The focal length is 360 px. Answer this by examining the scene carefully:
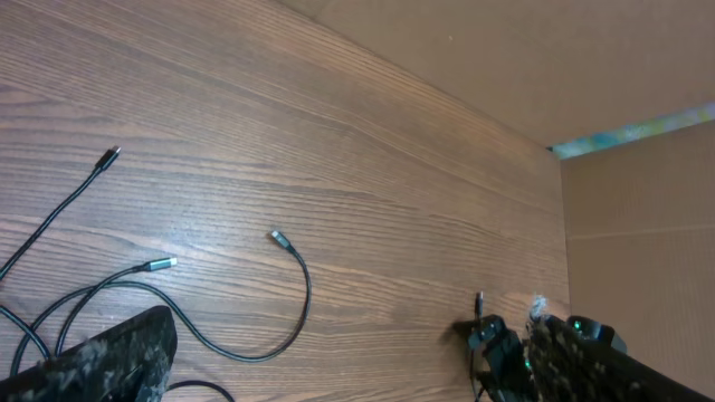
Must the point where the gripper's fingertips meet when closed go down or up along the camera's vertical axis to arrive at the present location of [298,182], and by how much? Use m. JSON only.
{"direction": "up", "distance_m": 0.060}

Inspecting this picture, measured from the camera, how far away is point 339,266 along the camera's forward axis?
518 mm

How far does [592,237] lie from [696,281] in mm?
203

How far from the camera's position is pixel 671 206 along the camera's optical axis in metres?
0.73

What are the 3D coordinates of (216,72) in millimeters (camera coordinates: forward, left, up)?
(467, 184, 168)

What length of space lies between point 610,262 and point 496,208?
0.30 m

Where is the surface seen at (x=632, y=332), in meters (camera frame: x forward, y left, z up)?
(0.740, -0.565, -0.269)

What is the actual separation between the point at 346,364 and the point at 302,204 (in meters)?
0.23

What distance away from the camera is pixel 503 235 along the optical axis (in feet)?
2.46

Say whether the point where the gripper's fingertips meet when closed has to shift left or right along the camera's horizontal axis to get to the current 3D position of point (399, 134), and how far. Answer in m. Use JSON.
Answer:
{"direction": "right", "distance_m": 0.072}

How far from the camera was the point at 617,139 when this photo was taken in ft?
2.76

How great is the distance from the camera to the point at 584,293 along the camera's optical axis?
835 millimetres

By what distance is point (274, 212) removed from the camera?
477 mm

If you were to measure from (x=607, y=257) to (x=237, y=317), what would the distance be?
80.0 centimetres

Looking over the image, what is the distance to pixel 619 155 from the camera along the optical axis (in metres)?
0.84

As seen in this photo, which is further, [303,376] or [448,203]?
[448,203]

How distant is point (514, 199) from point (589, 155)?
0.27 m

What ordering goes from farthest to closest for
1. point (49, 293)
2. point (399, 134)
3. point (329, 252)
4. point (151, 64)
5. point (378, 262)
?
1. point (399, 134)
2. point (378, 262)
3. point (329, 252)
4. point (151, 64)
5. point (49, 293)

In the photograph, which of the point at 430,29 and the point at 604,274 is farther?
the point at 604,274

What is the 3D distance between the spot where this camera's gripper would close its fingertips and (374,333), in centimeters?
46.6

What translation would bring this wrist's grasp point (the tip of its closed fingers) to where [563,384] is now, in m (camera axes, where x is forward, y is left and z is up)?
(-0.013, -0.048, -0.008)

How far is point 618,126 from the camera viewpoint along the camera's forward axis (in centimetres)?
78.5

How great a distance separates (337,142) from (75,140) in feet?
1.05

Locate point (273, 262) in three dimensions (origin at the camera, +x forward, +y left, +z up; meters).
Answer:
(0.465, 0.110, -0.079)

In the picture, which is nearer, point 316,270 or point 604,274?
point 316,270

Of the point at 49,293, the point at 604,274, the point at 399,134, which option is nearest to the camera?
the point at 49,293

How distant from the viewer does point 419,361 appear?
57.0 centimetres
